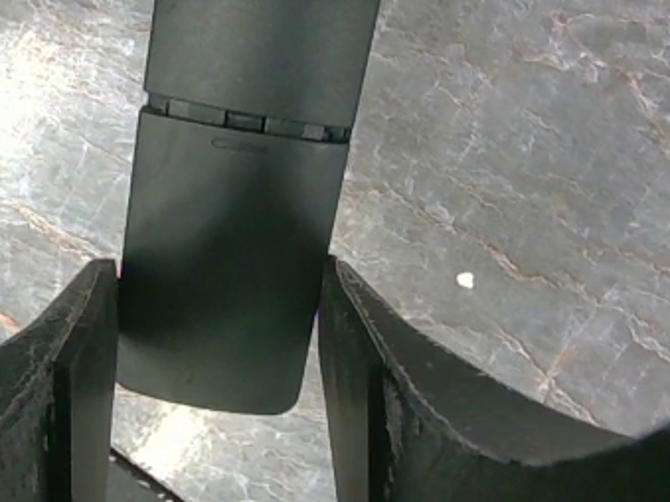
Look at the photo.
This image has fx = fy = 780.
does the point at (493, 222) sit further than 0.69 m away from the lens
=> No
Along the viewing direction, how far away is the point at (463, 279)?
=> Approximately 0.331 m
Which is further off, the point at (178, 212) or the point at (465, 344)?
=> The point at (465, 344)
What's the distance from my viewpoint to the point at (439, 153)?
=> Approximately 0.319 m
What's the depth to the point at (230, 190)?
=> Approximately 0.134 m
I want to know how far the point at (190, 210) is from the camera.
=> Approximately 0.135 m
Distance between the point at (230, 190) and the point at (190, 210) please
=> Approximately 0.008 m
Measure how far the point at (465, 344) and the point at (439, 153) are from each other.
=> Approximately 0.081 m
